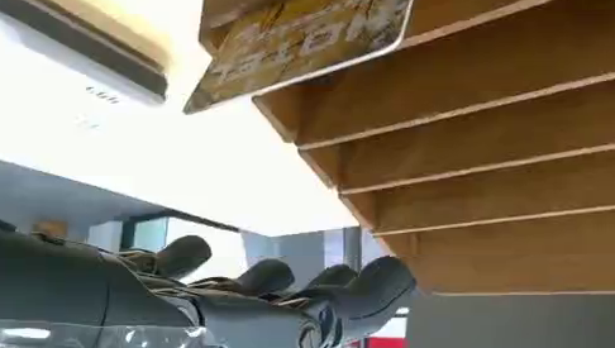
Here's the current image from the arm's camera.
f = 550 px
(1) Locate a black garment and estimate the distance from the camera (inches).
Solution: There isn't a black garment in this view.
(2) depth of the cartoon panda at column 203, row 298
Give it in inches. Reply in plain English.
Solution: The camera can't see the cartoon panda from here.
